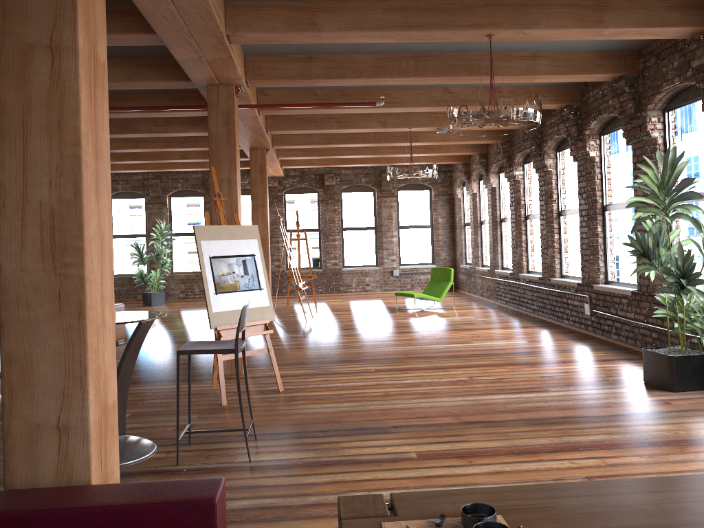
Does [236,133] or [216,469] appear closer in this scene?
[216,469]

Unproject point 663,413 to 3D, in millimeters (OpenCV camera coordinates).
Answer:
(2342, 1334, 4574)

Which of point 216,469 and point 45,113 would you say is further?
point 216,469

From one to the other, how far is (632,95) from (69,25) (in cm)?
629

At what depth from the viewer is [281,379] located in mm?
6178

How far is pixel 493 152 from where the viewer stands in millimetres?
12165

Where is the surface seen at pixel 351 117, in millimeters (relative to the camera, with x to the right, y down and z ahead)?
(-5, -1851, 9501)

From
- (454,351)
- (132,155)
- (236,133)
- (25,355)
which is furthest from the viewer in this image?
(132,155)

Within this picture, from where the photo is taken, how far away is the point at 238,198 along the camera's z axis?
654cm

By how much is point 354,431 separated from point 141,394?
2.40m

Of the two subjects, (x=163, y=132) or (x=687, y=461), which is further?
(x=163, y=132)

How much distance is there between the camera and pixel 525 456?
3786mm

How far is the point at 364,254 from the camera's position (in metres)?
16.0

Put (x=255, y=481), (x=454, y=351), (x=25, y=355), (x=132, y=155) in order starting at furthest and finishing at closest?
(x=132, y=155) > (x=454, y=351) > (x=255, y=481) > (x=25, y=355)

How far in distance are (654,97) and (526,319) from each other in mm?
4523

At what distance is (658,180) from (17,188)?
192 inches

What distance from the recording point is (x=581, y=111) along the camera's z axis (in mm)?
8223

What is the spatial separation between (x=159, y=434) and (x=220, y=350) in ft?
3.70

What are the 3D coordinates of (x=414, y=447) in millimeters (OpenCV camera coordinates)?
(413, 1393, 4002)

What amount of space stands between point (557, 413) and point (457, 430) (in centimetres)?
88

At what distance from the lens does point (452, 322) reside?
9.88 meters

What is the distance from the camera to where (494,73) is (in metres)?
6.67

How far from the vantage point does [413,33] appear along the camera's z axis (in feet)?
17.0
